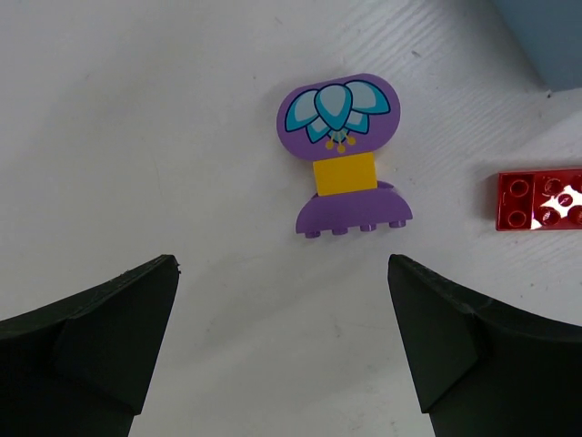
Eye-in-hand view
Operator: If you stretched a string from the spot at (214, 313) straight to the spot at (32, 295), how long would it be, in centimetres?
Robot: 16.1 cm.
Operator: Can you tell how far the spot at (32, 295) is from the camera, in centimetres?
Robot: 29.0 cm.
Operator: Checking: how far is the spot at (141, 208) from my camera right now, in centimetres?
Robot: 25.0 cm.
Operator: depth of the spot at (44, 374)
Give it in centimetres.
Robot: 7.3 cm.
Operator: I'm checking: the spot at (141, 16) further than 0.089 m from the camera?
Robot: Yes.
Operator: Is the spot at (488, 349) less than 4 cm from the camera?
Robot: No.
